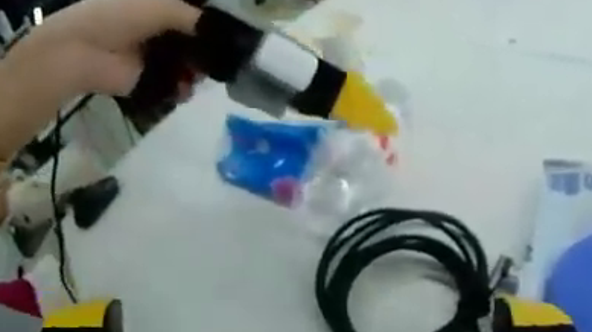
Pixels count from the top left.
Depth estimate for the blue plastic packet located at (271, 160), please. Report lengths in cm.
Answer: That's 32.2 cm.
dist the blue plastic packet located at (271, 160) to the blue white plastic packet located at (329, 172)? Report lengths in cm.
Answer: Roughly 9.3 cm.
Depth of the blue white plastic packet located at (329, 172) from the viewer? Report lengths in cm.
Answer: Roughly 24.6 cm from the viewpoint.
